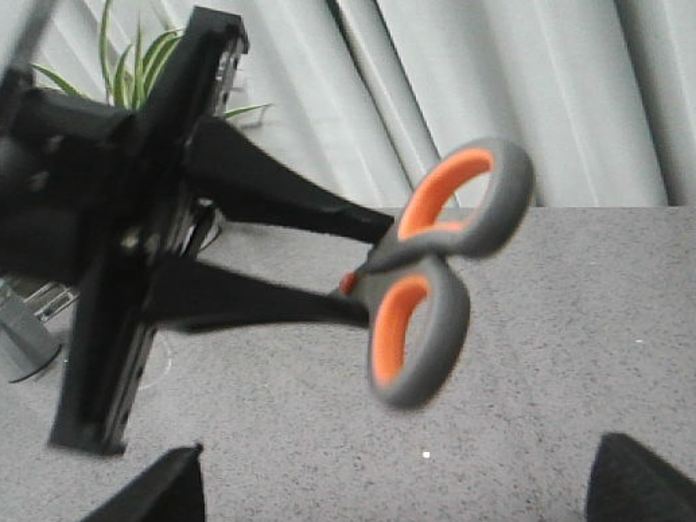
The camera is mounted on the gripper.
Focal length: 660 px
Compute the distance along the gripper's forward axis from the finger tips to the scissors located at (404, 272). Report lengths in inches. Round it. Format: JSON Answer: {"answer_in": 4}
